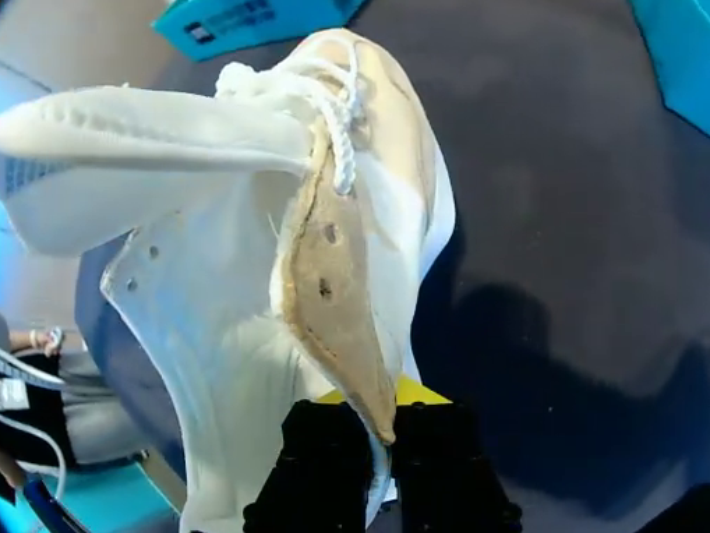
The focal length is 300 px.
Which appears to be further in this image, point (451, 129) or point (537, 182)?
point (451, 129)

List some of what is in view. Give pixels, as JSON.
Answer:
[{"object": "shoe", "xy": [240, 258]}]

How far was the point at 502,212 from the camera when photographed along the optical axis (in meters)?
0.201

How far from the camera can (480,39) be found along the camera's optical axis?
22.8cm

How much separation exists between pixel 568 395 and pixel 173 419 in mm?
439

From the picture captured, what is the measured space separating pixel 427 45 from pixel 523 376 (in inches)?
13.20

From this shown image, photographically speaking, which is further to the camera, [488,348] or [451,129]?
[451,129]

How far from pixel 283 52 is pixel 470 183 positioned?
0.325m

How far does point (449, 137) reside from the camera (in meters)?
0.225

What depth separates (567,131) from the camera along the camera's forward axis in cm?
18.7

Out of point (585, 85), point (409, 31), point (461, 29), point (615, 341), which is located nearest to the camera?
point (615, 341)

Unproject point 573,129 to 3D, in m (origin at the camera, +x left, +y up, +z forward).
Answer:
(-0.190, 0.123, 0.185)

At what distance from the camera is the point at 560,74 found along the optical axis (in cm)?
19.3

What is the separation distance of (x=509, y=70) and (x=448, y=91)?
2.84 inches

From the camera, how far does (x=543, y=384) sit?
171 millimetres

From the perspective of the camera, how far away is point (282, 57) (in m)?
0.322

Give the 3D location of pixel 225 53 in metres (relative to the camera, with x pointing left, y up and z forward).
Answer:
(0.244, 0.376, 0.386)

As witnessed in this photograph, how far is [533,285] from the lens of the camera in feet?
0.609
